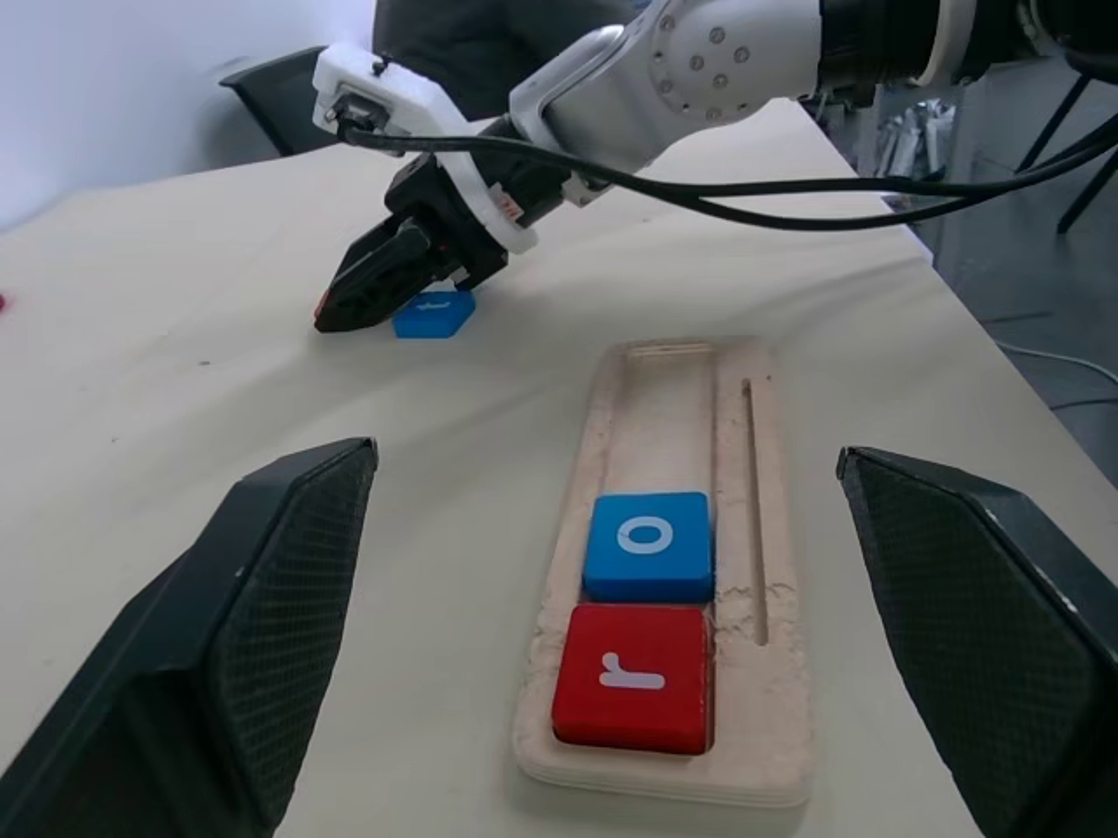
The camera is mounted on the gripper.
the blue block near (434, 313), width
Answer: roughly 3.4 centimeters
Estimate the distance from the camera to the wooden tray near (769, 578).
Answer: roughly 15.8 centimeters
